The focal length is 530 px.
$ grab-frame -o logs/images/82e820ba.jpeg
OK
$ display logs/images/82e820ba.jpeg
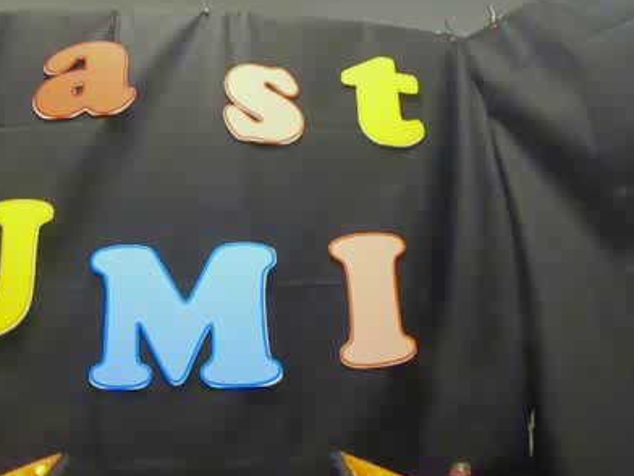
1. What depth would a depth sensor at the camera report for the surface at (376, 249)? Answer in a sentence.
The distance between the lens and the surface at (376, 249) is 108.6 centimeters.
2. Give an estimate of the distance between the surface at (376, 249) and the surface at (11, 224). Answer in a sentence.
The distance of the surface at (376, 249) from the surface at (11, 224) is about 73.5 centimeters.
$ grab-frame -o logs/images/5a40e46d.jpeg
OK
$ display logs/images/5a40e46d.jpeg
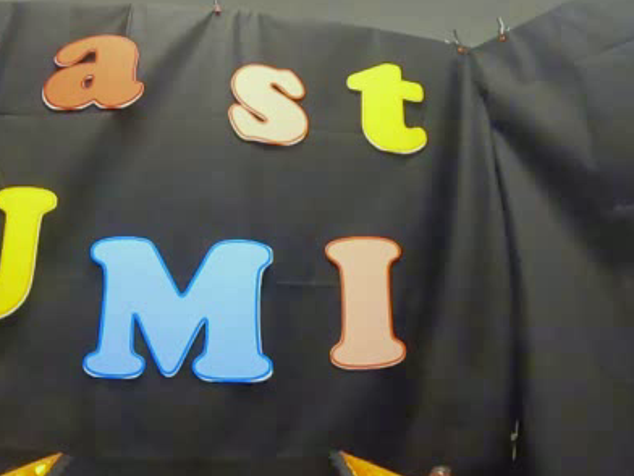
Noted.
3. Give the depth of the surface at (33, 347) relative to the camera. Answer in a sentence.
The camera sees the surface at (33, 347) at a depth of 85.8 centimeters.
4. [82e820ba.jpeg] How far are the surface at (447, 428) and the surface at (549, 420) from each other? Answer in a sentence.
Between the surface at (447, 428) and the surface at (549, 420), the distance is 21.2 centimeters.
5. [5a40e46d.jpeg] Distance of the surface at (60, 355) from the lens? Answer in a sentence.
The camera's distance to the surface at (60, 355) comes out to 86.9 centimeters.
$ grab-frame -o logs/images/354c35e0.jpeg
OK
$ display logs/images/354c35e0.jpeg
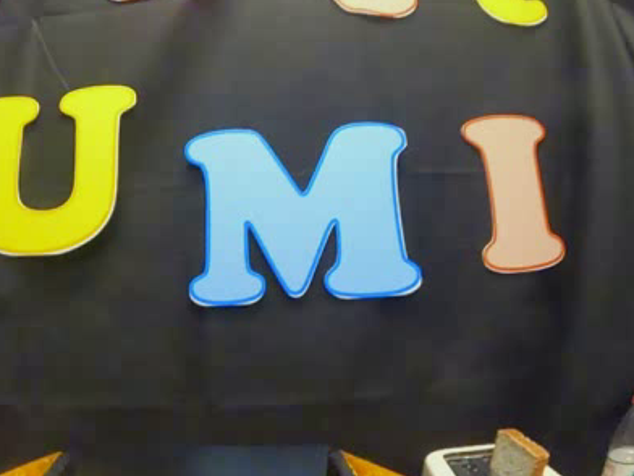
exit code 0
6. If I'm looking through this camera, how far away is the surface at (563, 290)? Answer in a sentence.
Measured from the camera, the surface at (563, 290) is 85.9 centimeters away.
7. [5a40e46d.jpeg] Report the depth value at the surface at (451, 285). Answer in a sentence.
From where the picture was taken, the surface at (451, 285) is about 110.8 centimeters away.
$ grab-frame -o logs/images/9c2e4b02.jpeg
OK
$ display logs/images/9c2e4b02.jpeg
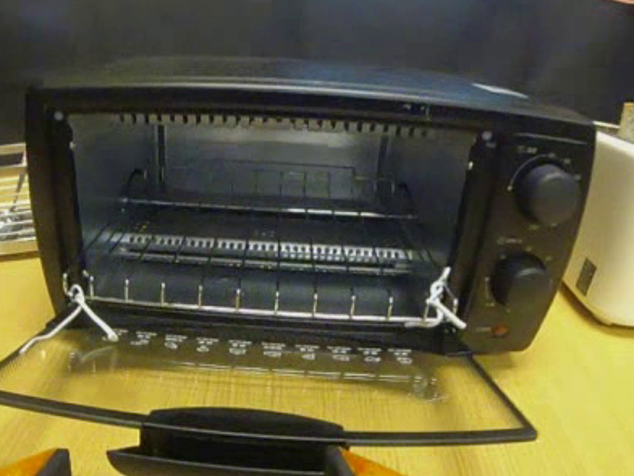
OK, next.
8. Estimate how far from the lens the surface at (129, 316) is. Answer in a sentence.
The depth of the surface at (129, 316) is 31.6 centimeters.
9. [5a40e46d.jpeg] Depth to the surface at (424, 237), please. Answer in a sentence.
From the lens, the surface at (424, 237) is about 115.9 centimeters away.
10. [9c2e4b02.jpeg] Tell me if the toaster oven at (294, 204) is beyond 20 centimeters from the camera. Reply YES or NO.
YES
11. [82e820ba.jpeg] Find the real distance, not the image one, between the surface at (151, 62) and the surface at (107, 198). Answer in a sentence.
The straight-line distance between the surface at (151, 62) and the surface at (107, 198) is 40.7 centimeters.
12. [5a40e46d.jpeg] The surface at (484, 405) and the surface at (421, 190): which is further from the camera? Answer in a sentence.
Between the surface at (421, 190) and the surface at (484, 405), the one that lies farther from the camera is the surface at (421, 190).
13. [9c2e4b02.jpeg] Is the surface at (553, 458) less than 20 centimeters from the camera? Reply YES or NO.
NO
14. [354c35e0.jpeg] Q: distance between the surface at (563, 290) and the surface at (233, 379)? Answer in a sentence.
A string stretched from the surface at (563, 290) to the surface at (233, 379) would measure 58.4 centimeters.
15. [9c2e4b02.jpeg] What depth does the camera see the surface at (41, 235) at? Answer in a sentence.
The surface at (41, 235) appears at a camera distance of 29.7 centimeters.
